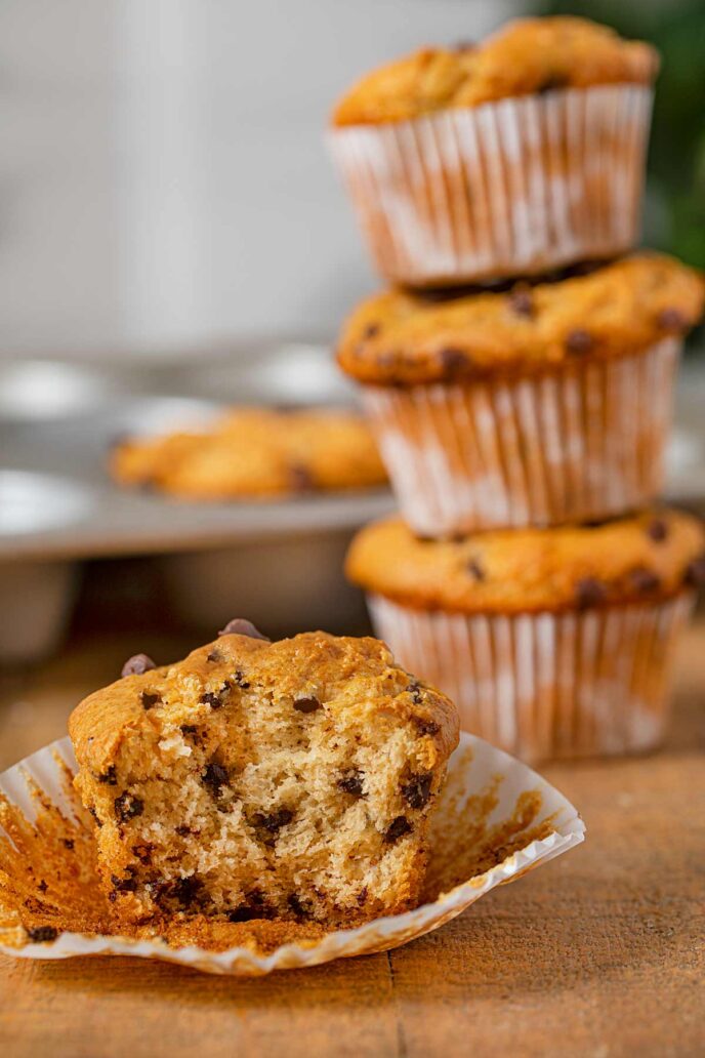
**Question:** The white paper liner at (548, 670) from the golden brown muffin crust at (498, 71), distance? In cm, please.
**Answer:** 13.9 cm

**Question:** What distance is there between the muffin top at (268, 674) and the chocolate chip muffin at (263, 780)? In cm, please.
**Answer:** 1.8 cm

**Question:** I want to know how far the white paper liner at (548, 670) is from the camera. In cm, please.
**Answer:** 46.9 cm

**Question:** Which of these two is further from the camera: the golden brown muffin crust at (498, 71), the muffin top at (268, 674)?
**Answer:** the golden brown muffin crust

